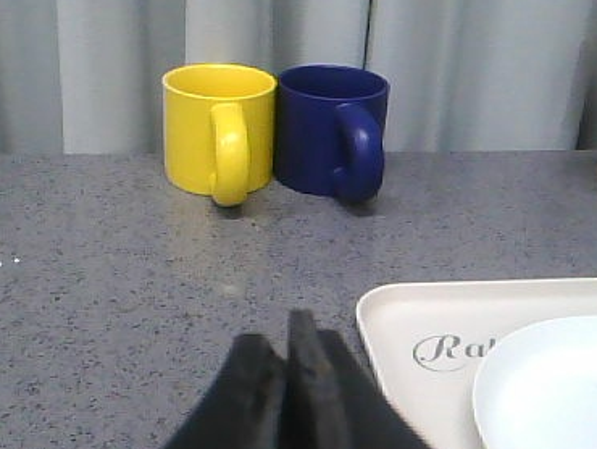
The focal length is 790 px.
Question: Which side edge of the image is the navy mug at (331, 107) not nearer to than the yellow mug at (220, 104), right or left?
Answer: left

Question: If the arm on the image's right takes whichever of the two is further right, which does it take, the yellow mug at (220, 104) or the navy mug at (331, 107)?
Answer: the navy mug

